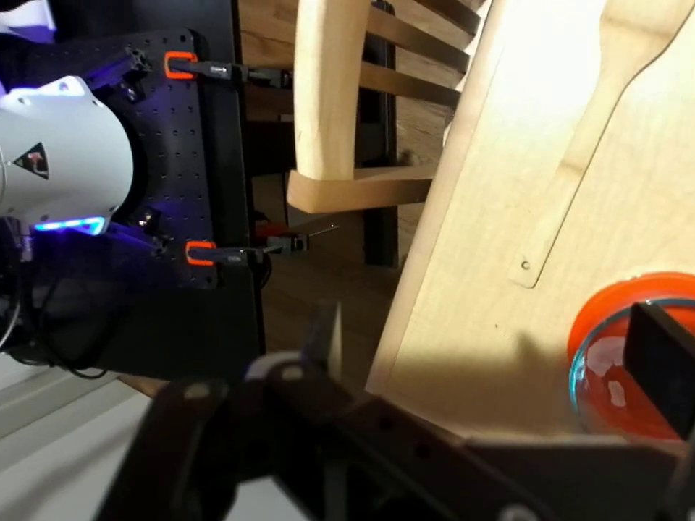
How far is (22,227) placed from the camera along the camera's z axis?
668 mm

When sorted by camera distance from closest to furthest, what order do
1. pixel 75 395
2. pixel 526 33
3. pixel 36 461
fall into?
pixel 526 33
pixel 36 461
pixel 75 395

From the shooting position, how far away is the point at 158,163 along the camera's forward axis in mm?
675

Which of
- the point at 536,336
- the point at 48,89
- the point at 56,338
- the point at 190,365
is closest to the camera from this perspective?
the point at 536,336

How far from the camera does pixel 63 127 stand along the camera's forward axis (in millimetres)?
598

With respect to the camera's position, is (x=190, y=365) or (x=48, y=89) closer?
(x=48, y=89)

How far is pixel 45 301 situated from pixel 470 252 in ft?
2.12

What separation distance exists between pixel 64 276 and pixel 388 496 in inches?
32.08

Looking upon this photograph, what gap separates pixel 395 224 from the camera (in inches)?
55.85

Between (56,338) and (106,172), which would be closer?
(106,172)

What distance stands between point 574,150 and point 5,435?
163.3 centimetres

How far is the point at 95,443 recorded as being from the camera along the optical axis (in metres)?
1.57

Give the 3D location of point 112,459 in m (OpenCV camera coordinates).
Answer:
(-0.655, 0.559, 1.537)

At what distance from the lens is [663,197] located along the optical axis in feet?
1.41

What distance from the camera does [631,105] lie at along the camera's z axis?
0.42 meters

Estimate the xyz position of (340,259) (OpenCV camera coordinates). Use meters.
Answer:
(-0.018, -0.003, 1.512)

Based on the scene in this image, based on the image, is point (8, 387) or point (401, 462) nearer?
point (401, 462)

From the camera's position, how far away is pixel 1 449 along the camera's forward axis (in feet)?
4.78

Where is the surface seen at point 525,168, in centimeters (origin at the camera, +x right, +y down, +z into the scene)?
(16.1, -8.2, 46.8)

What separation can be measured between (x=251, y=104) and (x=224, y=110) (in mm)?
45

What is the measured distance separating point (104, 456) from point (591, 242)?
151.4 centimetres

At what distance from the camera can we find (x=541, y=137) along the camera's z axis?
0.46m

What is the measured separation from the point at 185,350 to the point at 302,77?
0.45 m
